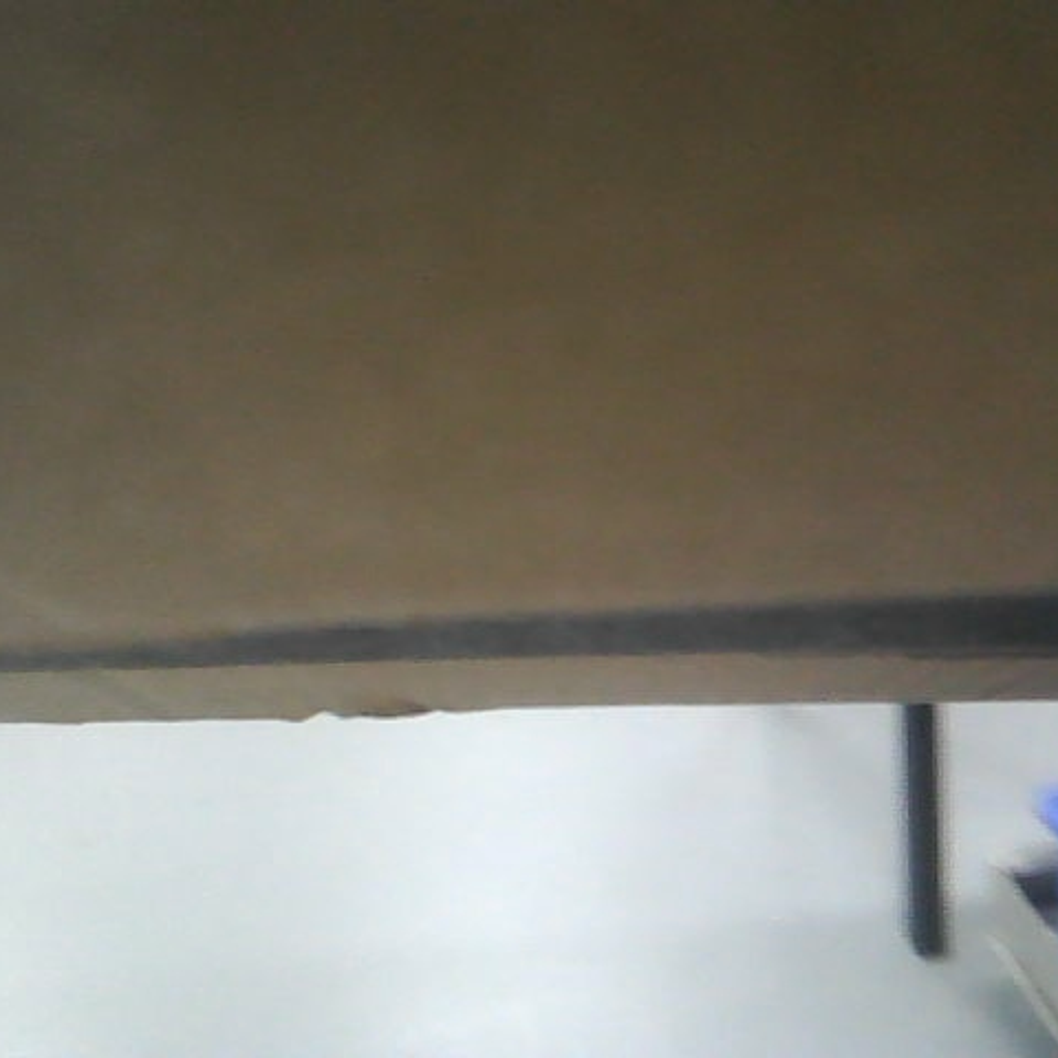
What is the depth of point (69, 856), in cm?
141.3
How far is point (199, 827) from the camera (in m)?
1.451
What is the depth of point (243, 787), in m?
1.517
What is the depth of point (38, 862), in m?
1.397
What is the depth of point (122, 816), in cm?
148.5
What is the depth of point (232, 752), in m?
1.605
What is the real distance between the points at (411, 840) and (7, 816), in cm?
55.9
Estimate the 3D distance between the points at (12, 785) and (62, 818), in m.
0.108
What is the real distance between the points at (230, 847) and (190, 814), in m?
0.085
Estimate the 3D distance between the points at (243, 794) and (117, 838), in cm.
16.9
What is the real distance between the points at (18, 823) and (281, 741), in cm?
36.5
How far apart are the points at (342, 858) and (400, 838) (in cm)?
8.4
